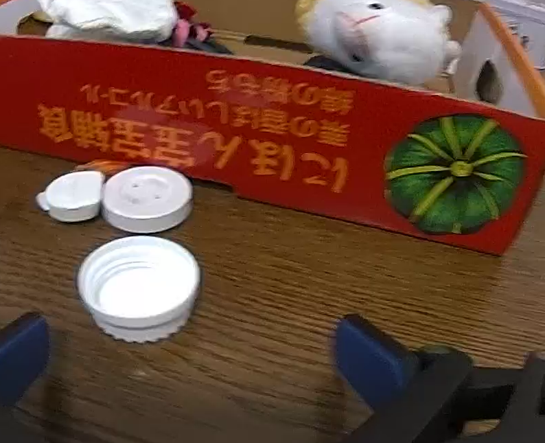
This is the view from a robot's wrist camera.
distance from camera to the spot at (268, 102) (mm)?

around 200 millimetres

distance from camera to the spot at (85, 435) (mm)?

around 136 millimetres

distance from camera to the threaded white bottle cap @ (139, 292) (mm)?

around 166 millimetres

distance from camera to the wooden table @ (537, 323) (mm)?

around 190 millimetres

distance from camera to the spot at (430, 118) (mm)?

around 187 millimetres

